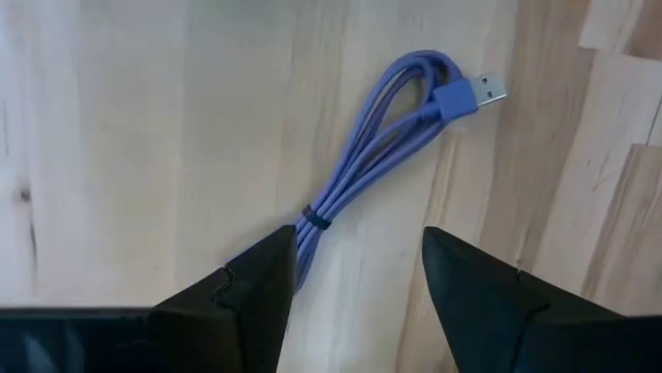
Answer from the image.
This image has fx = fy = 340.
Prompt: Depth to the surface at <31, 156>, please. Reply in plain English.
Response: The estimated depth of the surface at <31, 156> from the camera is 0.153 metres.

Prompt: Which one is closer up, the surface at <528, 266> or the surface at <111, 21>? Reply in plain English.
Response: In this photo, of the surface at <528, 266> and the surface at <111, 21>, the one closer to the camera is the surface at <111, 21>.

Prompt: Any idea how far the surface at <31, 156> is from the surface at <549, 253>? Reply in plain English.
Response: Taking depth into account, the surface at <31, 156> and the surface at <549, 253> are 0.262 metres apart.

